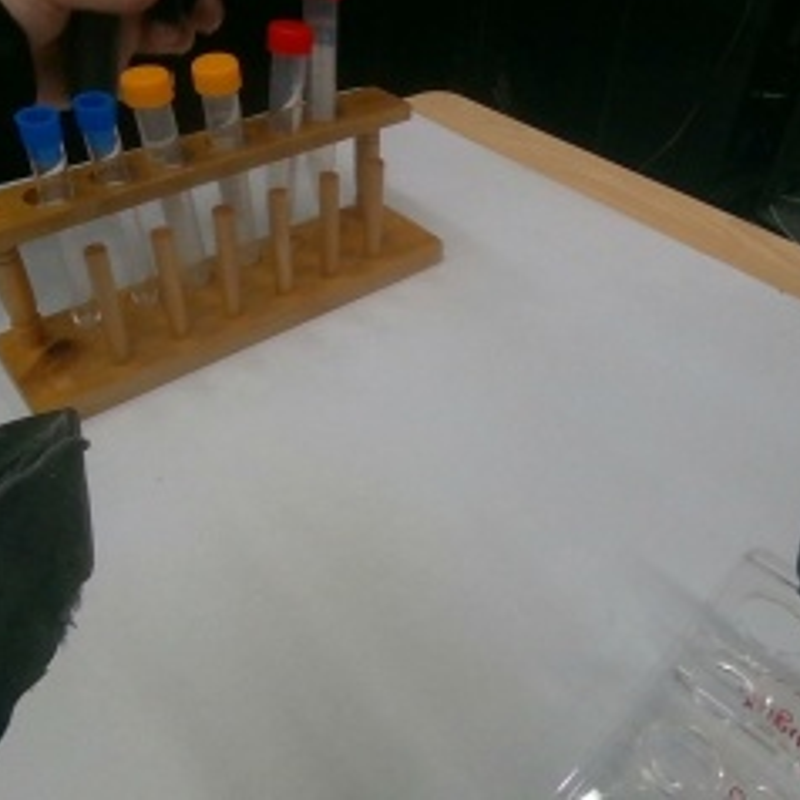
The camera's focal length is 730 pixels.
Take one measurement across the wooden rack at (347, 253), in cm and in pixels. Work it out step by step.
Actual size ≈ 19.5 cm
Edges: (8, 312), (384, 207)
Size in pixels = √((384 - 8)² + (312 - 207)²) = 390 px
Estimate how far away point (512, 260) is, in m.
0.438
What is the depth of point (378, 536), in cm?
28.8
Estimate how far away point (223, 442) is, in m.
0.325
